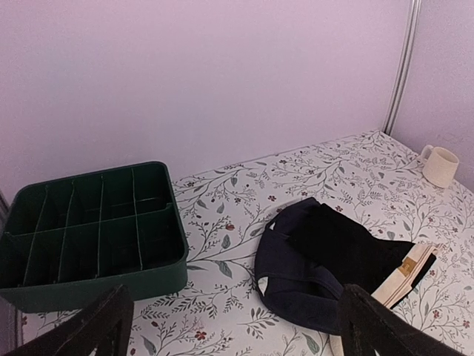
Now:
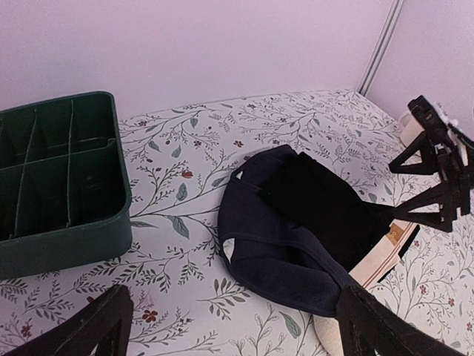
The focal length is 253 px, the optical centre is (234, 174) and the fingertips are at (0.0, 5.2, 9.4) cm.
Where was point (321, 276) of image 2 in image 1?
[333, 303]
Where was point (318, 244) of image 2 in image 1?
[333, 279]
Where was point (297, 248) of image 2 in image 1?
[316, 282]
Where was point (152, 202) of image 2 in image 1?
[203, 250]
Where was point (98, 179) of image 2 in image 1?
[159, 233]
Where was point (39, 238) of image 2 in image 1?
[120, 278]
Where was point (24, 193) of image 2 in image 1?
[101, 244]
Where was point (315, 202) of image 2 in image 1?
[334, 245]
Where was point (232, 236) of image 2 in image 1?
[266, 275]
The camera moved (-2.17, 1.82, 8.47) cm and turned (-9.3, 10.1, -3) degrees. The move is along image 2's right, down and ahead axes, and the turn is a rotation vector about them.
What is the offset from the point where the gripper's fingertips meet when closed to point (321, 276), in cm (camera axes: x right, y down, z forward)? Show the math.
Match in image 1: (333, 303)
Lens distortion: too large to triangulate
Depth by eye ≈ 22.8 cm
Right of the camera ≈ 8.6 cm
Down from the camera ≈ 10.1 cm
Offset = (right, down, depth) - fingertips = (8.6, 10.1, 22.8) - (0.0, 5.2, 9.4) = (8.6, 4.9, 13.4) cm
Would closing now pinch that exact spot? no
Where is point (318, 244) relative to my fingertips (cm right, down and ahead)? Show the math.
Match in image 1: (333, 279)
Lens distortion: too large to triangulate
Depth by eye ≈ 26.3 cm
Right of the camera ≈ 9.3 cm
Down from the camera ≈ 7.7 cm
Offset = (right, down, depth) - fingertips = (9.3, 7.7, 26.3) - (0.0, 5.2, 9.4) = (9.3, 2.5, 16.9) cm
Would closing now pinch that exact spot? no
